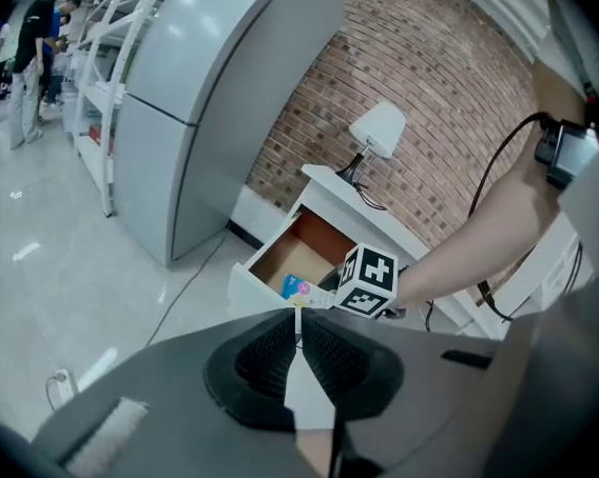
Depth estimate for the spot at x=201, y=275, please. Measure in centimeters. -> 78.6 centimeters
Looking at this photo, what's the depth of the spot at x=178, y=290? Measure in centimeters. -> 65.5 centimeters
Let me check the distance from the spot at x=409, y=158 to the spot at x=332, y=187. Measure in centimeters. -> 75.0 centimeters
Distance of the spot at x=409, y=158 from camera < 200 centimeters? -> Yes
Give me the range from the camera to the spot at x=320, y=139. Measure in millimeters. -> 797 millimeters
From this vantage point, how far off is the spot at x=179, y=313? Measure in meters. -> 0.590 meters
